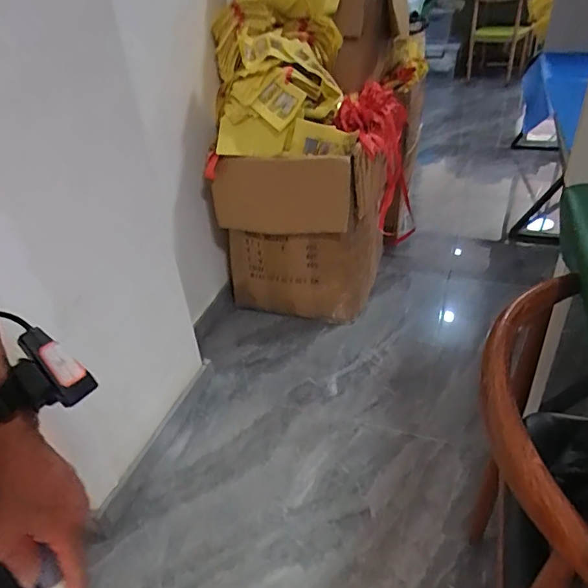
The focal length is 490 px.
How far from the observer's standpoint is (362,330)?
171.6 cm

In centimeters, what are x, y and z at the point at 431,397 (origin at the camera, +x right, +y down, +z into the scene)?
(40.7, 30.8, 144.8)

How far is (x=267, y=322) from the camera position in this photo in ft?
5.851

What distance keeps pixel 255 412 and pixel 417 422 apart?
47.5 centimetres

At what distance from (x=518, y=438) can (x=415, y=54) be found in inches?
78.61

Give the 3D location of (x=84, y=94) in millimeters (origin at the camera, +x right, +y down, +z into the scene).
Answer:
(-725, -691, 1693)

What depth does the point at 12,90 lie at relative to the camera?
5.629ft

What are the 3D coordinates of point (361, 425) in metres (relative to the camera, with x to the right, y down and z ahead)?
(0.195, 0.379, 1.409)

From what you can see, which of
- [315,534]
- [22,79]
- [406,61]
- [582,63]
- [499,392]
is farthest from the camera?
[406,61]

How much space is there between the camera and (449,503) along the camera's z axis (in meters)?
1.166

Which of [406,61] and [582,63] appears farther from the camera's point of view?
[406,61]

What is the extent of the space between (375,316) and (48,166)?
1251 mm

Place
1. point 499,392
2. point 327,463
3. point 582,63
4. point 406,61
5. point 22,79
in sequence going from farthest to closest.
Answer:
point 406,61
point 22,79
point 582,63
point 327,463
point 499,392

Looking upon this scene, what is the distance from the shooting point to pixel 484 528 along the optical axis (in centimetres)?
110.5

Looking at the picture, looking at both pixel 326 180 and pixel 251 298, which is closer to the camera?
pixel 326 180

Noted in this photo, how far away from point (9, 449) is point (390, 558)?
3.196 feet

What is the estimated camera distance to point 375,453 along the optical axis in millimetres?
1326

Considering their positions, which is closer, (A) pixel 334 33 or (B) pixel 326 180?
(B) pixel 326 180

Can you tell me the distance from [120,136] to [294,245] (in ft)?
2.261

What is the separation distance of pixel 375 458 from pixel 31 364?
1.092m

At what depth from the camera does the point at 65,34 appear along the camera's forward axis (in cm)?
168.4

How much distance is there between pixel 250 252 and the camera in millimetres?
1642

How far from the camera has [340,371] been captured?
62.59 inches
